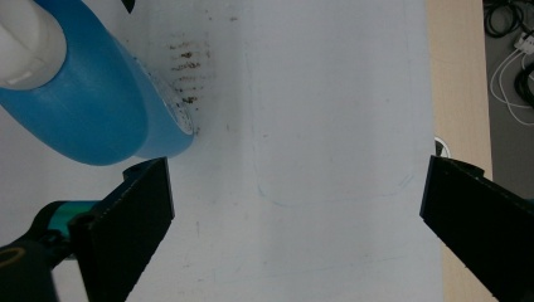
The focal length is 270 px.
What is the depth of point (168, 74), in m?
0.275
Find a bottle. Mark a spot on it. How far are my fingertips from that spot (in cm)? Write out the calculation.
Where the fingertips would meet: pixel (288, 166), depth ≈ 11.2 cm
Bottle: pixel (81, 96), depth ≈ 10.9 cm
Ahead = object depth - fingertip depth = 10.9 - 11.2 = -0.3 cm
Right of the fingertips ≈ -8.3 cm
Down from the fingertips ≈ -2.8 cm
Straight-line distance = sqrt(ahead^2 + right^2 + down^2) = sqrt((-0.3)^2 + (-8.3)^2 + (-2.8)^2) = 8.8 cm
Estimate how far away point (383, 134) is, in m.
0.299
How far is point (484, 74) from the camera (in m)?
0.338
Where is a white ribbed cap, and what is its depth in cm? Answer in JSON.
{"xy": [32, 38], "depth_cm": 8.8}
